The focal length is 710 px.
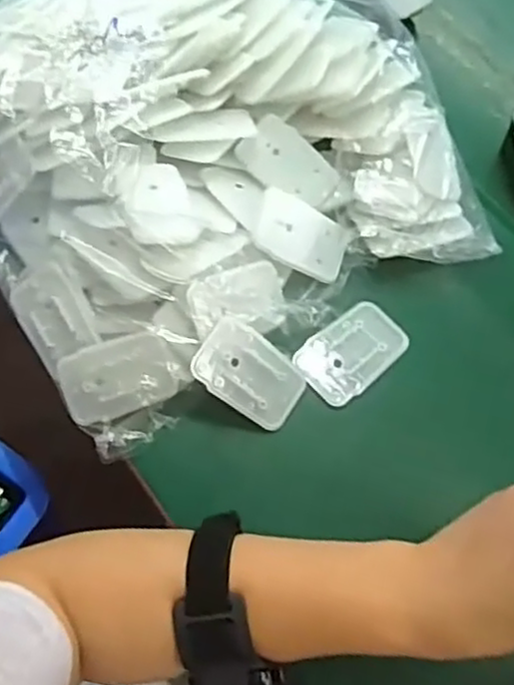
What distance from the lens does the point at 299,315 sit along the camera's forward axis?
447 millimetres

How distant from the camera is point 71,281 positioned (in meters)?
0.44

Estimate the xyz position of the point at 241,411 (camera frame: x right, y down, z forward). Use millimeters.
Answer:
(-10, 42, 431)

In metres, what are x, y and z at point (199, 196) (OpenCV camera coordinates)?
(-0.038, -0.094, 0.455)

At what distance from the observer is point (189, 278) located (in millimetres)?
418

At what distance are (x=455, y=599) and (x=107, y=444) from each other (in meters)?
0.21

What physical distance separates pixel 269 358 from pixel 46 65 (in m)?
0.24

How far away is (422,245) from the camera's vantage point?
465 millimetres

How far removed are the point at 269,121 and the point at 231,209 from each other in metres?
0.07

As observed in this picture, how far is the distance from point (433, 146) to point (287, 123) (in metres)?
0.10

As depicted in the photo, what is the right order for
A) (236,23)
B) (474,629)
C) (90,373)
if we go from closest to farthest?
(474,629) < (90,373) < (236,23)

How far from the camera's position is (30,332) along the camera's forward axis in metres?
0.43

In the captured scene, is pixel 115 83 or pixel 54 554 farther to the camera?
pixel 115 83

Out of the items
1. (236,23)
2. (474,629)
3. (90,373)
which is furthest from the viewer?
(236,23)

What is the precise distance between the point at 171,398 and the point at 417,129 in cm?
23.7

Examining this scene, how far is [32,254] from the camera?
0.46 meters

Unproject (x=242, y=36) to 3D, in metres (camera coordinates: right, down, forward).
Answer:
(-0.011, -0.208, 0.483)

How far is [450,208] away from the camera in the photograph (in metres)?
0.48

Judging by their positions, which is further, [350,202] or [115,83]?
[350,202]

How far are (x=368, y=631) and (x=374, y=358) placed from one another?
0.588ft

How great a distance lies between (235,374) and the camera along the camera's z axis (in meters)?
0.43

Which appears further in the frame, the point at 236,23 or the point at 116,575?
the point at 236,23

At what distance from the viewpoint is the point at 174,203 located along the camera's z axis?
1.447 ft
